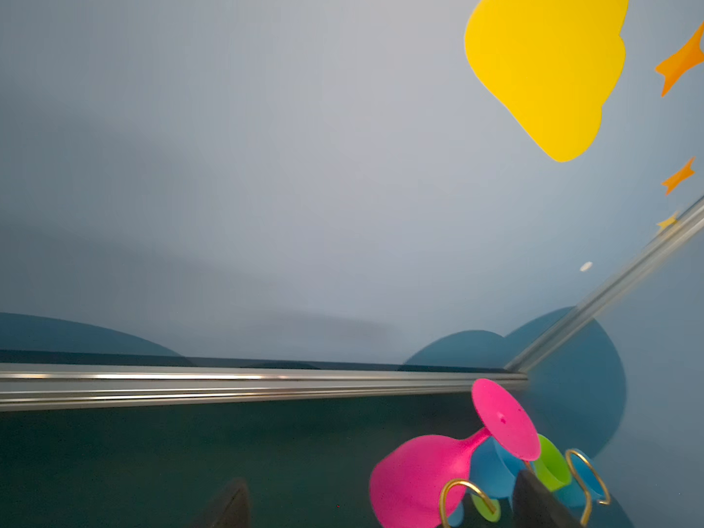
Q1. Camera-to-surface at (503, 74) range? (Unit: mm) Leave out the unit.
A1. 320

Q2. If you measured from the camera, would the surface at (161, 122) or the surface at (78, 469) be closer?
A2. surface at (161, 122)

Q3. Is the surface at (662, 485) nearer to the camera than the surface at (249, 23), or the other way round?
A3. surface at (249, 23)

Q4. Is the surface at (403, 357) less than 1000 mm from the camera? (yes/no)
A4. yes

Q5. distance camera the surface at (214, 164)
(Unit: mm) Leave out the unit.
A5. 297

